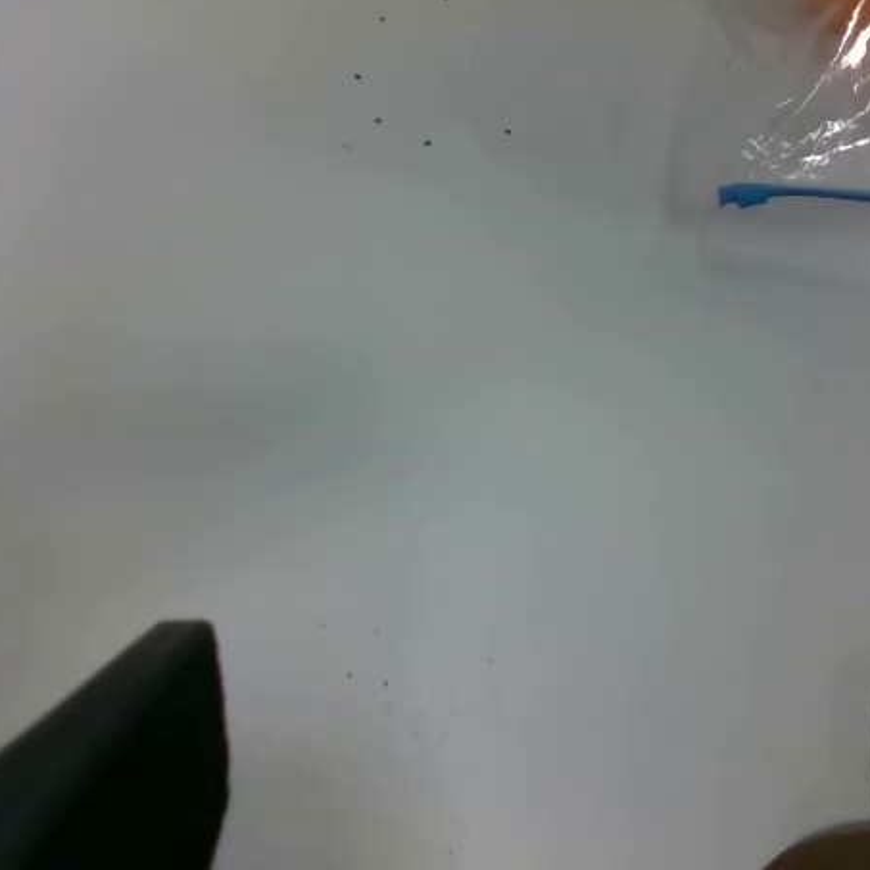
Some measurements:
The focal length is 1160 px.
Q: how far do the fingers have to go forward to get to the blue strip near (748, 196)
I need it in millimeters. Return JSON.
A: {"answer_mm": 390}
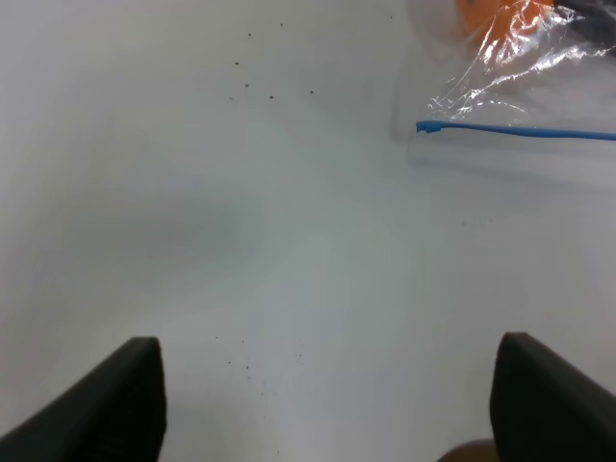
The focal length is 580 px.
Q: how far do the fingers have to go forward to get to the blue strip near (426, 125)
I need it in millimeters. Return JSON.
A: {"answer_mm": 386}
